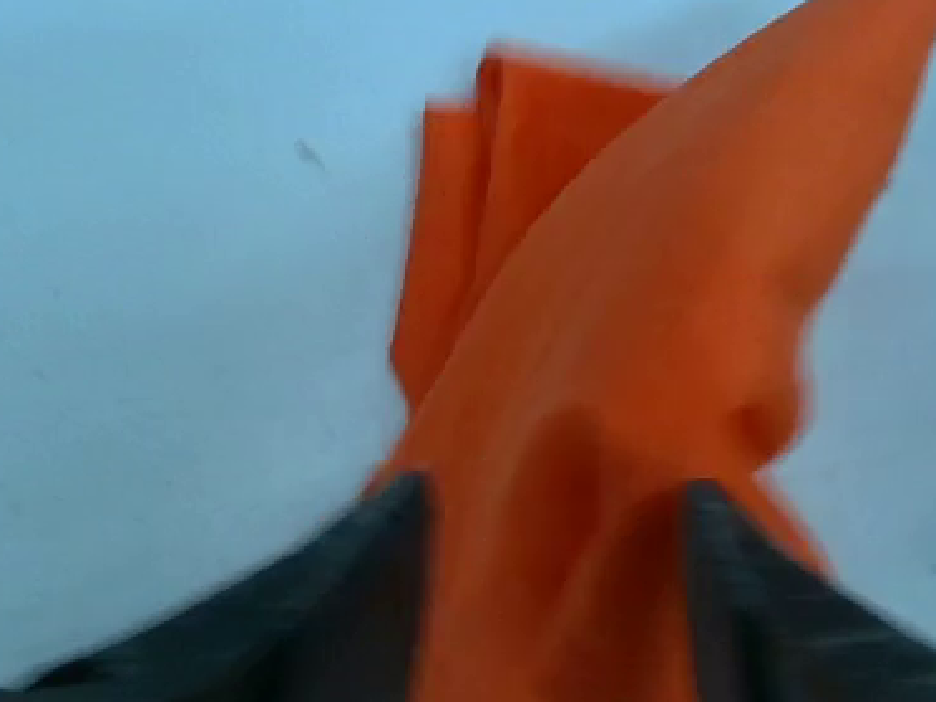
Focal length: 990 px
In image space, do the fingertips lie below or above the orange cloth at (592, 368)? In the 2D image, the fingertips are below the orange cloth at (592, 368).
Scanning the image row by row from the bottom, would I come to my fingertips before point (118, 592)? No.
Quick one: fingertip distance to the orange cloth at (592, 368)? 39 millimeters from the fingertips.
